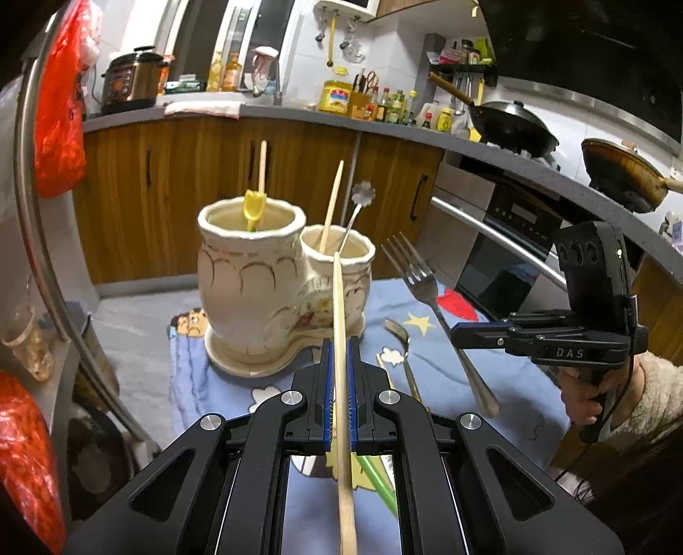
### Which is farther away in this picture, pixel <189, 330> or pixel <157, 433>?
pixel <157, 433>

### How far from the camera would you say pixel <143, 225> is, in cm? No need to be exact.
79cm

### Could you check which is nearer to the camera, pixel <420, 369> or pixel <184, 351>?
pixel <184, 351>

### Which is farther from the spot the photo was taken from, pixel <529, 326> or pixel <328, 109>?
pixel <328, 109>

